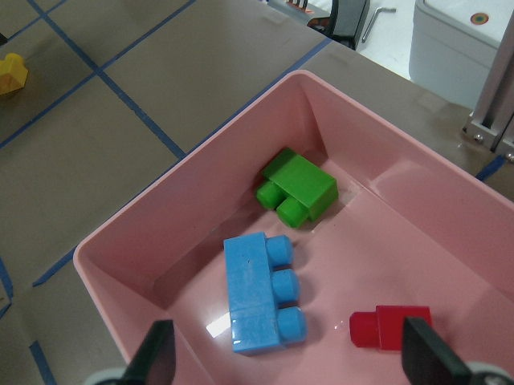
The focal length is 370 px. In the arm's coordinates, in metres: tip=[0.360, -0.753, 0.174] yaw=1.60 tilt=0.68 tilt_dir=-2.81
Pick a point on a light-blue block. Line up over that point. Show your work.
Light-blue block: pixel (263, 326)
Spot straight below the gripper: (324, 365)
Error right in the image ≈ -0.041 m
Error up in the image ≈ 0.026 m
Image right, in the arm's axes = (cos(yaw), sin(yaw)) = (cos(1.60), sin(1.60)) = (-0.029, 1.000)
Image up, in the arm's axes = (-sin(yaw), cos(yaw)) = (-1.000, -0.029)
Move = error right * image right + error up * image up = -0.041 * (-0.029, 1.000) + 0.026 * (-1.000, -0.029) = (-0.025, -0.042) m
Target = tip + move = (0.360, -0.753) + (-0.025, -0.042) = (0.335, -0.795) m
Distance to move = sqrt((-0.025)^2 + (-0.042)^2) = 0.049 m
Lined up already (within 0.02 m)? 0.049 >= 0.02, so no
